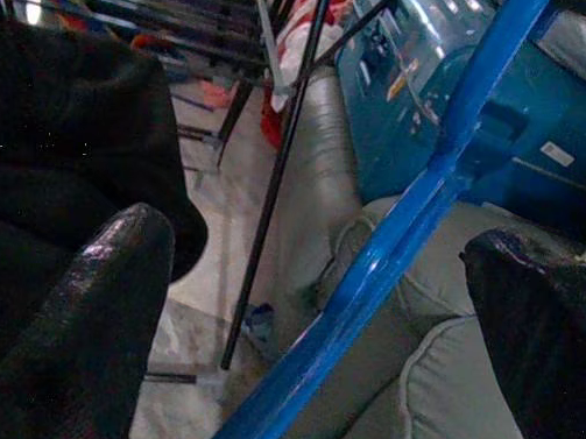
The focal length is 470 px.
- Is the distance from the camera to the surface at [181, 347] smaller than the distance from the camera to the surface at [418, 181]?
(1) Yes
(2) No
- 2
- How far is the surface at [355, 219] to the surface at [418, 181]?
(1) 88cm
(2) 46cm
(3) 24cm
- 2
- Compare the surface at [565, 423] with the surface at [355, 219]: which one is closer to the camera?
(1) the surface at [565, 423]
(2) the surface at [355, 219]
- 1
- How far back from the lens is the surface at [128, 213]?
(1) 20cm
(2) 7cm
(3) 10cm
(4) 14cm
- 3
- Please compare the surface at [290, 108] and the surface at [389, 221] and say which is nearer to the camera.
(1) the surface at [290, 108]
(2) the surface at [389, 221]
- 2
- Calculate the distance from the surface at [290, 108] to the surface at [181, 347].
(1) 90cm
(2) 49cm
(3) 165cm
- 2
